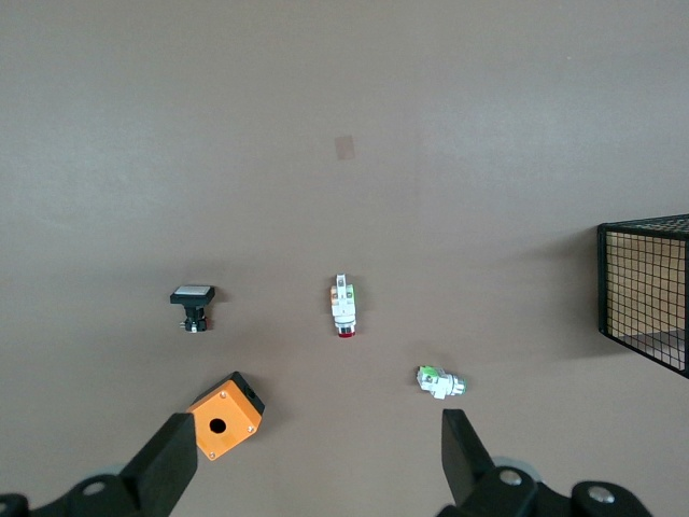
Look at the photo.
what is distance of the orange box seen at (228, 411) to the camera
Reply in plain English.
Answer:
In this image, the depth of the orange box is roughly 53.6 cm.
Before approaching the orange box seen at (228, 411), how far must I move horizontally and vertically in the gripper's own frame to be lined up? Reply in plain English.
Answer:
The alignment correction needed for the orange box seen at (228, 411) in the tool frame is 14.4 cm to the left and 16.2 cm down.
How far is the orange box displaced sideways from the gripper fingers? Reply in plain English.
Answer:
Seen from the wrist camera, the orange box is offset from the fingertips by 14.4 cm to the left.
